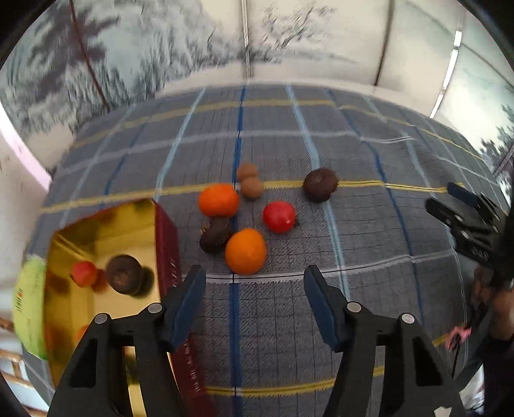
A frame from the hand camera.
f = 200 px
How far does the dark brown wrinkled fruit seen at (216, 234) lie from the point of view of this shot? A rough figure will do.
17 centimeters

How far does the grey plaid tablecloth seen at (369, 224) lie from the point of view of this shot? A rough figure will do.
20 centimeters

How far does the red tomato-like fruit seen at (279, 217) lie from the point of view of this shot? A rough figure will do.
18 centimeters

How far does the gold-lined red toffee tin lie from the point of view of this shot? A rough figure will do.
16 centimeters

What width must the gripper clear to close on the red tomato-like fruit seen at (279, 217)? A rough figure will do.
3 centimeters

